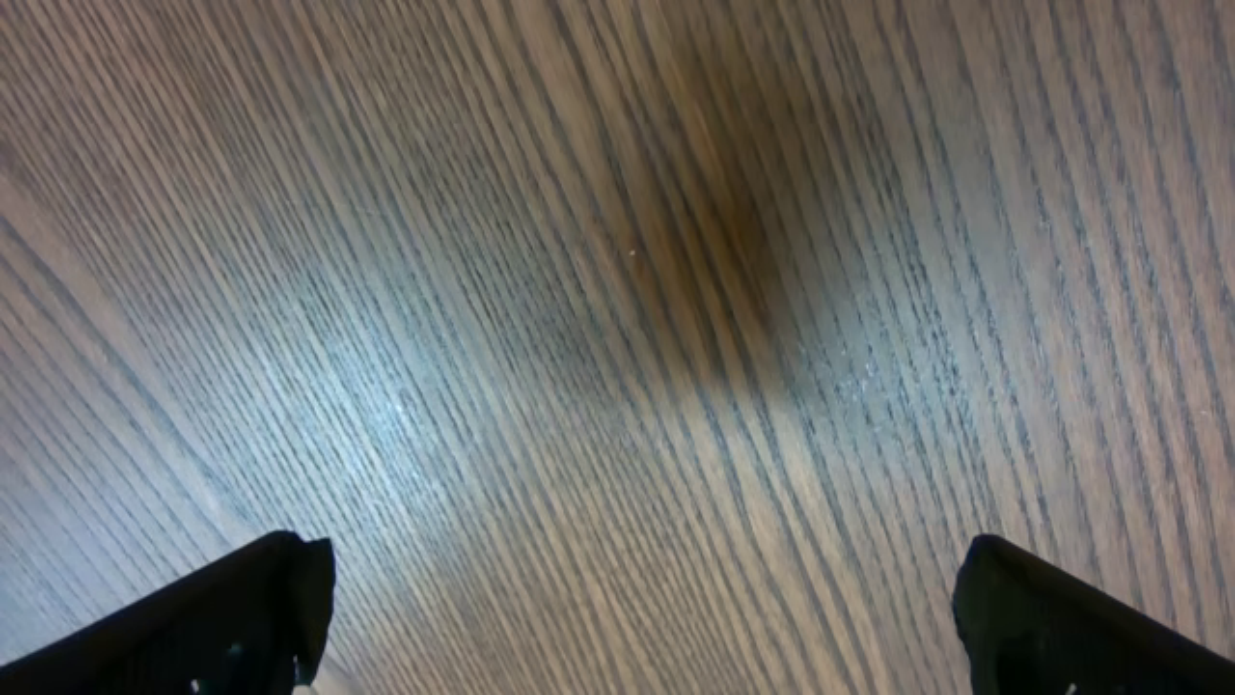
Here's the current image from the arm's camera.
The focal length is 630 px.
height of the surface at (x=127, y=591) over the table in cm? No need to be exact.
0 cm.
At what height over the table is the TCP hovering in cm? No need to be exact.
7 cm.
